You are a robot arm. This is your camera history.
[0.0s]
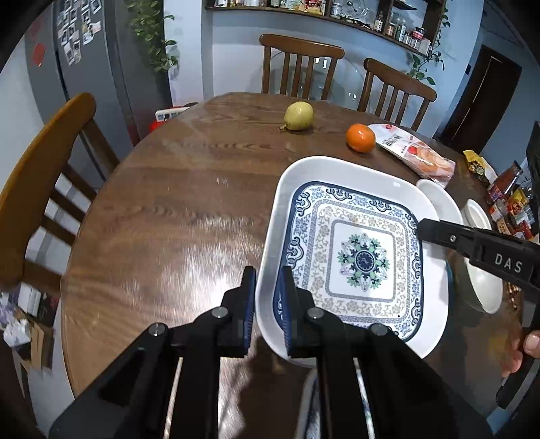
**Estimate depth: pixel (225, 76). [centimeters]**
109.8 centimetres.

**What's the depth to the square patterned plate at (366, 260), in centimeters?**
About 13.7 centimetres.

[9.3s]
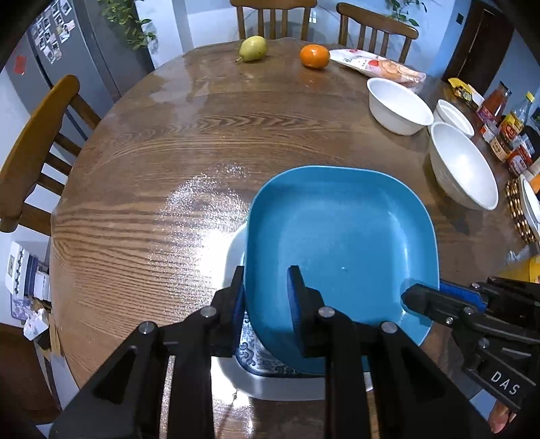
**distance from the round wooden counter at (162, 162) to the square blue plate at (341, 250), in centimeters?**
About 22.7 centimetres apart.

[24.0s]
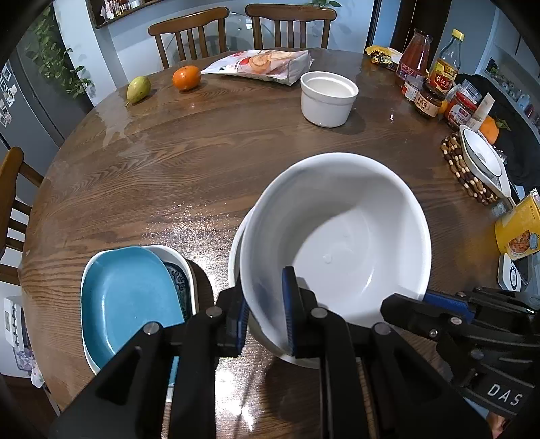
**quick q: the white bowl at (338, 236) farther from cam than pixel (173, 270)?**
No

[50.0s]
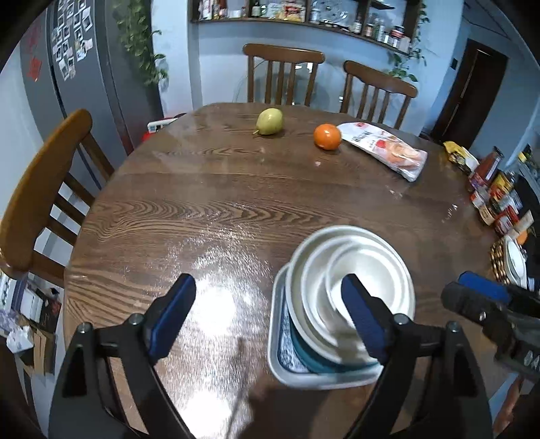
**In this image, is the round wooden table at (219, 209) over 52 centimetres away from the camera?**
No

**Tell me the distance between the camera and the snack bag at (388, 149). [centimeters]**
The depth is 38.4 centimetres.

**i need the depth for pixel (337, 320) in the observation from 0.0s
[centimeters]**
That's 7.2 centimetres.

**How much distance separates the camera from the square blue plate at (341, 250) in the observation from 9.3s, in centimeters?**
Close to 13.5 centimetres.

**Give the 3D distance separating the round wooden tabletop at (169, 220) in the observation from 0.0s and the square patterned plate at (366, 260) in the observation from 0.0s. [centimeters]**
23.1 centimetres

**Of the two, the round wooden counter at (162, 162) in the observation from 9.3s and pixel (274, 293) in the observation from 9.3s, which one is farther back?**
The round wooden counter at (162, 162) in the observation from 9.3s is more distant.

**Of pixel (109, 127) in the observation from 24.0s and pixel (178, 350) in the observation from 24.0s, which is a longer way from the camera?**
The farther one is pixel (109, 127) in the observation from 24.0s.

